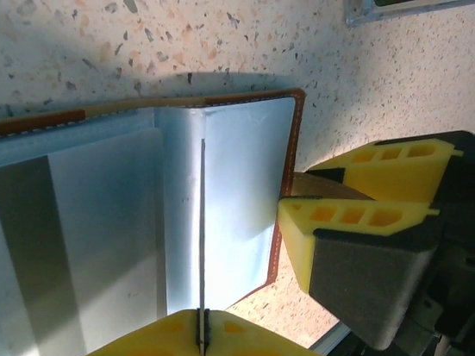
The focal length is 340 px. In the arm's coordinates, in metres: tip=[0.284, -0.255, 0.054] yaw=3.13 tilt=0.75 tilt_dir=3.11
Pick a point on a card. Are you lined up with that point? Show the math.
Card: pixel (203, 224)
Spot straight below the gripper: (130, 267)
Offset right in the image ≈ 0.027 m
Offset up in the image ≈ 0.010 m
Image right, in the arm's axes = (cos(yaw), sin(yaw)) = (cos(3.13), sin(3.13)) = (-1.000, 0.012)
Image up, in the arm's axes = (-sin(yaw), cos(yaw)) = (-0.012, -1.000)
Move = offset right × image right + offset up × image up = 0.027 × (-1.000, 0.012) + 0.010 × (-0.012, -1.000) = (-0.027, -0.010) m
Target = tip + move = (0.284, -0.255) + (-0.027, -0.010) = (0.257, -0.265) m
Length of the move = √((-0.027)² + (-0.010)²) = 0.029 m
Lined up (within 0.02 m)? 0.029 ≥ 0.02, so no
